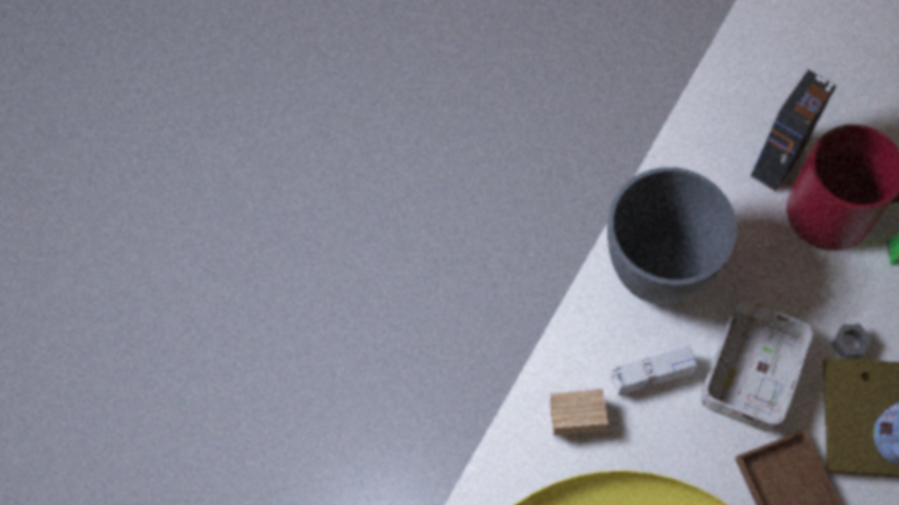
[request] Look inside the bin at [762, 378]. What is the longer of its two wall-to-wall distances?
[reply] 8.7 cm
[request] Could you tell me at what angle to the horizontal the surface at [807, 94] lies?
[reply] 0 deg
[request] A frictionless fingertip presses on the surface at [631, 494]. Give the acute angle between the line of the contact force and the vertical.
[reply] 32 deg
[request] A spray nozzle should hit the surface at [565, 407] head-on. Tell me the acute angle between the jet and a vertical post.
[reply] 0 deg
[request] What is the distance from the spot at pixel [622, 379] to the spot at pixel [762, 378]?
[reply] 11.9 cm
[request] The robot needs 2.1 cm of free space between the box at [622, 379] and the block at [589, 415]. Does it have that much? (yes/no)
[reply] no
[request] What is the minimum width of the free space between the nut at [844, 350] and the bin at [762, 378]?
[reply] 2.1 cm
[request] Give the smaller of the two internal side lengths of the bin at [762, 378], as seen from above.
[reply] 6.2 cm
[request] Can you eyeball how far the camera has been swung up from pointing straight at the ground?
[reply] 23 deg
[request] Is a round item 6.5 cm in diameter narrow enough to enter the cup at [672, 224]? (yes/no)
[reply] yes
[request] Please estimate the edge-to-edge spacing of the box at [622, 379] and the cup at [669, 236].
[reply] 3.7 cm
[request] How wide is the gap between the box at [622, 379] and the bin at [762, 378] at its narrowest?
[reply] 1.1 cm
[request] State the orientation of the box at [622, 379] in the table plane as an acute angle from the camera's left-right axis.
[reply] 16 deg
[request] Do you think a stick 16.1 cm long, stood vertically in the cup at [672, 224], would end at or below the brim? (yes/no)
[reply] no
